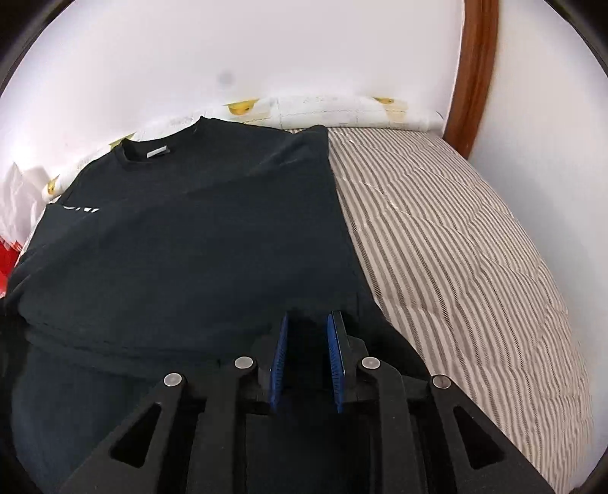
From the camera, how far is the spot at (318, 214)? Give it in meters. Round it. Number only. Answer: 0.19
Which is nearer in depth, the spot at (143, 257) or the spot at (366, 71)? Answer: spot at (143, 257)
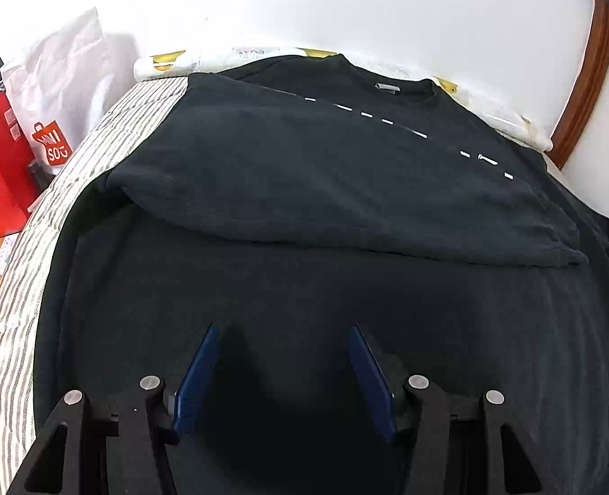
From the camera, how far is the spot at (441, 306)? Give it in meters. Round it. Number only. Answer: 0.16
Which is nearer in depth, the spot at (86, 91) or the spot at (520, 283)? Answer: spot at (520, 283)
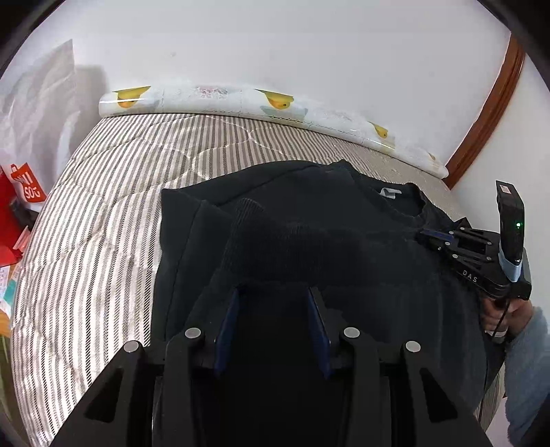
From the camera, how far is the spot at (404, 232)? Give it in meters. Round it. Number only. Answer: 0.21
Which is nearer in depth, the spot at (283, 127) or the spot at (394, 229)? Answer: spot at (394, 229)
